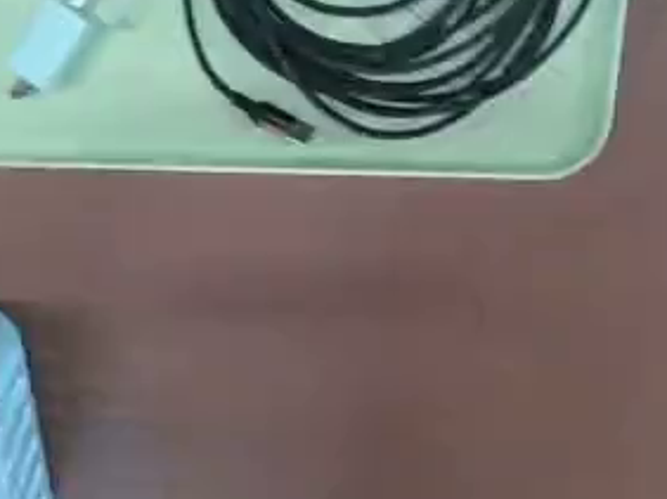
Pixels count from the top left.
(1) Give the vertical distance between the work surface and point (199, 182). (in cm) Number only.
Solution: 0.0
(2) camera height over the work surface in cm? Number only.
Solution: 50.7
